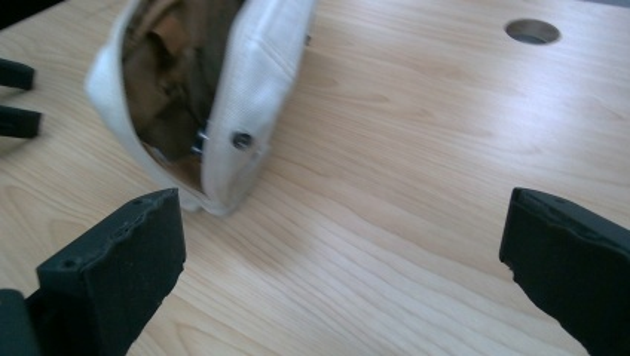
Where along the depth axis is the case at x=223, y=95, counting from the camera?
About 144 mm.
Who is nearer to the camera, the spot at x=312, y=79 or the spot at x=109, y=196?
The spot at x=109, y=196.
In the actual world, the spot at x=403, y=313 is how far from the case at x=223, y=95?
About 142 mm.
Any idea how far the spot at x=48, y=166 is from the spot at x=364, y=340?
About 268 mm.
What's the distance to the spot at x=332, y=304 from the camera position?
About 176 mm.
